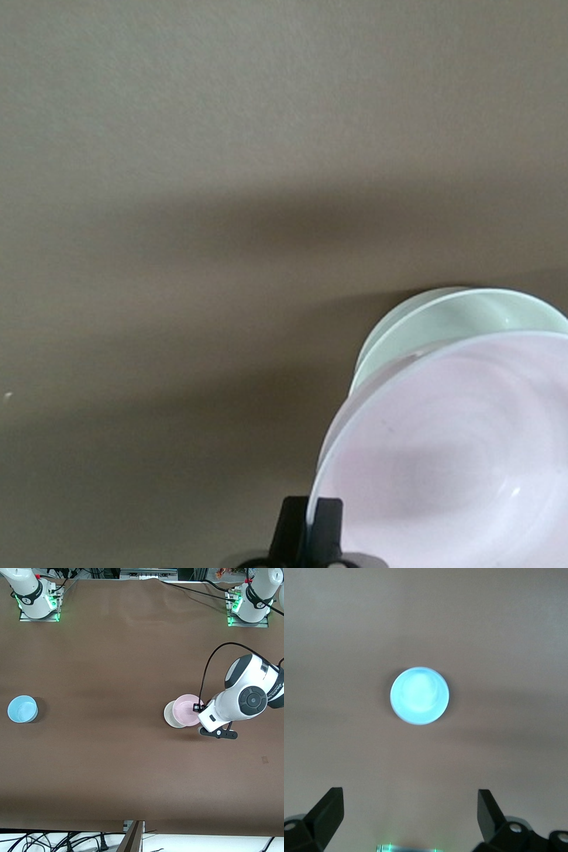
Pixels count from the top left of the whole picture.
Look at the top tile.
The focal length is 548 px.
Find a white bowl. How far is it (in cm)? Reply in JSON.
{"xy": [456, 321], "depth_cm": 27.0}
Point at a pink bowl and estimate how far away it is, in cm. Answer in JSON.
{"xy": [510, 487], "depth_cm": 21.2}
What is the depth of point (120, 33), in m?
0.214
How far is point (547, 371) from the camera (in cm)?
18.6
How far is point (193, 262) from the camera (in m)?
0.251
